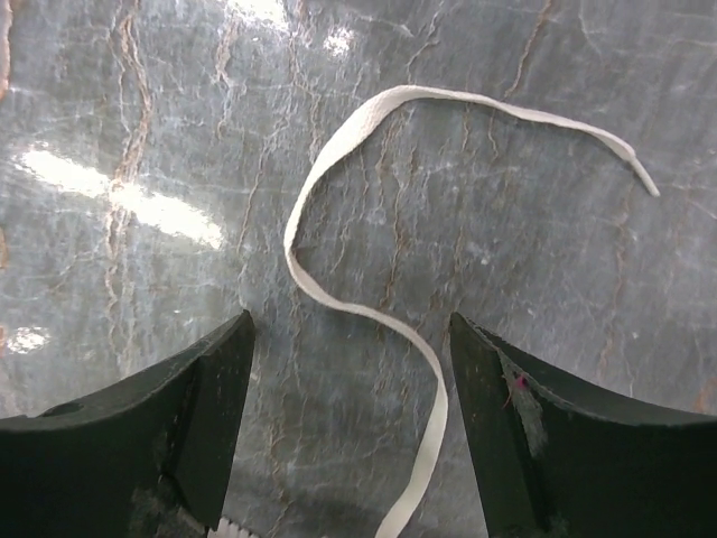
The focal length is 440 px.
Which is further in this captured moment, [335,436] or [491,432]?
[335,436]

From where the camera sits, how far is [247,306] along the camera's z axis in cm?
15.4

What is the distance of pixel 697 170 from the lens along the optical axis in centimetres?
15.6

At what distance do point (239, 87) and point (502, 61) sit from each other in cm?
8.5

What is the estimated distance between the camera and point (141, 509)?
7.5 centimetres

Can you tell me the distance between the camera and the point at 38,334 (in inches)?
5.91

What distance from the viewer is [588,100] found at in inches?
5.76

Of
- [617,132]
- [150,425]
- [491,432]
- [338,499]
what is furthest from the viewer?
[338,499]

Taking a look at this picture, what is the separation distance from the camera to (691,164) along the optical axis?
0.155m

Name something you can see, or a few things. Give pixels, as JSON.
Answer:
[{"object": "loose lace", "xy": [433, 420]}]

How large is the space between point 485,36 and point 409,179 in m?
0.051

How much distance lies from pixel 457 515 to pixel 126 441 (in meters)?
0.158

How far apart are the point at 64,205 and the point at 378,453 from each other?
0.469ft

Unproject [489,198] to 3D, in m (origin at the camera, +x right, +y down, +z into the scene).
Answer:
(0.046, -0.025, 0.152)

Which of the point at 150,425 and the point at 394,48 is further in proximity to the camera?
the point at 394,48

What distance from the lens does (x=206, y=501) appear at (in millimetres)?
105

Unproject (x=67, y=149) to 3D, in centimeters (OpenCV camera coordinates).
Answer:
(-9.1, -3.8, 13.7)

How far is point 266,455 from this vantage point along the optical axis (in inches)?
6.65
